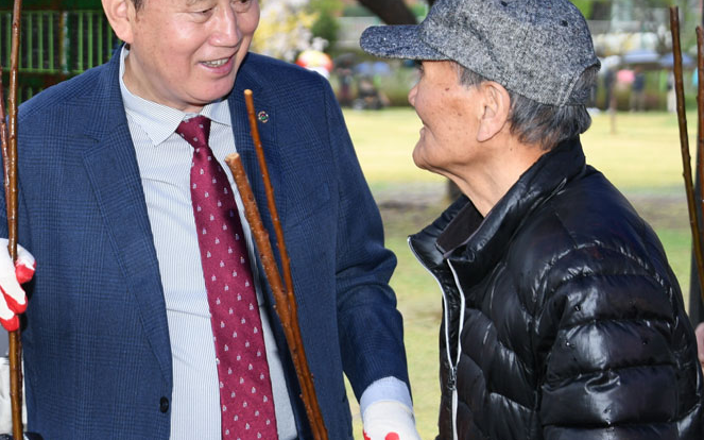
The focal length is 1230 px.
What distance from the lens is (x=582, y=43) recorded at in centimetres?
206

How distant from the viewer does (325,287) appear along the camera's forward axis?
2614mm

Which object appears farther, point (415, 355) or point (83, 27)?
point (415, 355)

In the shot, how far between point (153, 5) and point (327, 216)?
1.90ft

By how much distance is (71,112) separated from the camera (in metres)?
2.59

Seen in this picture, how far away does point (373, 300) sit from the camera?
2733mm

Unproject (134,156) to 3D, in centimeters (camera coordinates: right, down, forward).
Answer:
(-45, -13, 253)

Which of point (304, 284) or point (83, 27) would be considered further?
point (83, 27)

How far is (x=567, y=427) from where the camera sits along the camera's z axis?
181 cm

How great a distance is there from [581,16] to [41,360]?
1277mm

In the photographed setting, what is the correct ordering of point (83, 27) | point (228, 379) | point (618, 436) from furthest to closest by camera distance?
point (83, 27) > point (228, 379) > point (618, 436)

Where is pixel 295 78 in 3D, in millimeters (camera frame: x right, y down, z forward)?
(-129, -325, 2813)

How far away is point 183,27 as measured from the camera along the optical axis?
2514mm

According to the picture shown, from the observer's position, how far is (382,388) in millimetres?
2546

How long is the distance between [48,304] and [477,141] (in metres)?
0.97

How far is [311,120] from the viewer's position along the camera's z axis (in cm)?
275

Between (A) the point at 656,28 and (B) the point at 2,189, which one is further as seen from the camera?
(A) the point at 656,28

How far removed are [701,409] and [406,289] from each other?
9520 millimetres

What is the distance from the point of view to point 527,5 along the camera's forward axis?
6.71ft

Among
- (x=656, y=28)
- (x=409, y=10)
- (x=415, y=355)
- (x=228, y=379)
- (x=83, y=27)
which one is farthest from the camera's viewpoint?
(x=656, y=28)

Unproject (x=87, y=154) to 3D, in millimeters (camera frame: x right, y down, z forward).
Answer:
(-546, -135, 2516)

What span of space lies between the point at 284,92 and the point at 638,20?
47.2 meters

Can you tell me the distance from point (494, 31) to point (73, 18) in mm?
3002
